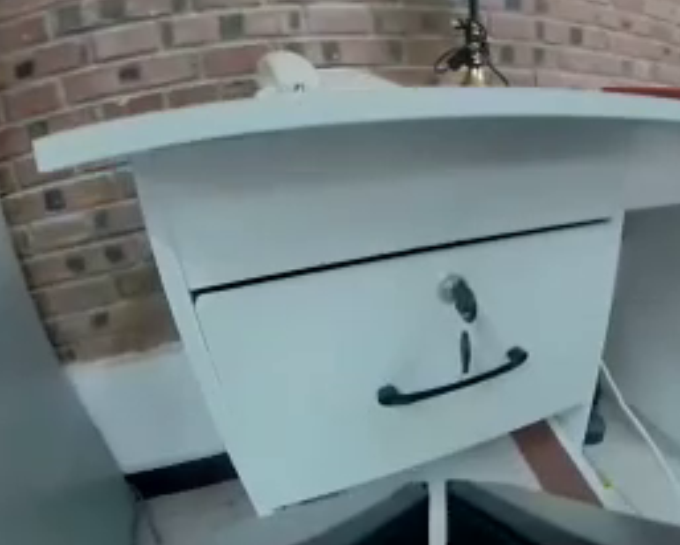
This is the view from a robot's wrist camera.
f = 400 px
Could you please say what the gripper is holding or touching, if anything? The gripper does not appear to be holding anything.
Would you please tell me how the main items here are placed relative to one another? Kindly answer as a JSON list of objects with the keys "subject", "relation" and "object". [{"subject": "drawer", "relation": "under", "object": "desktop"}, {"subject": "handle", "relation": "on", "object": "drawer front"}, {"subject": "key", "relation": "in", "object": "drawer lock"}, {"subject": "desk", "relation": "next to", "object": "brick wall"}]
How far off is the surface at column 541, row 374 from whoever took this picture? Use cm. 31.2 centimeters
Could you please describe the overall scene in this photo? The photo shows a pale desk with a drawer unit, standing against a brick wall. The drawer front has a dark curved handle and a lock with keys, and a few items sit on the desktop. Dark gripper parts are visible along the bottom edge of the image.
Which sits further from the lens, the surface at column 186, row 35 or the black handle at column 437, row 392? the surface at column 186, row 35
